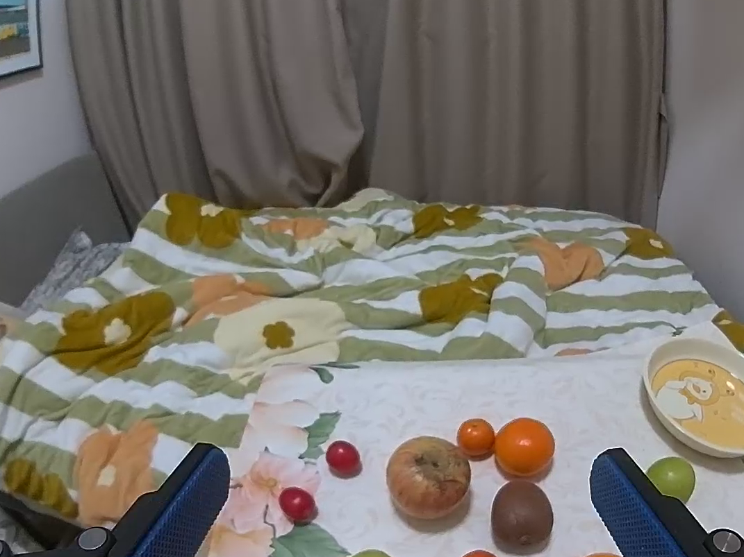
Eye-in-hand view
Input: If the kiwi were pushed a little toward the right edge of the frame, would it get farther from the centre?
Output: Yes.
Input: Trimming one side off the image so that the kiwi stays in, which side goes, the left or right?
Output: Left.
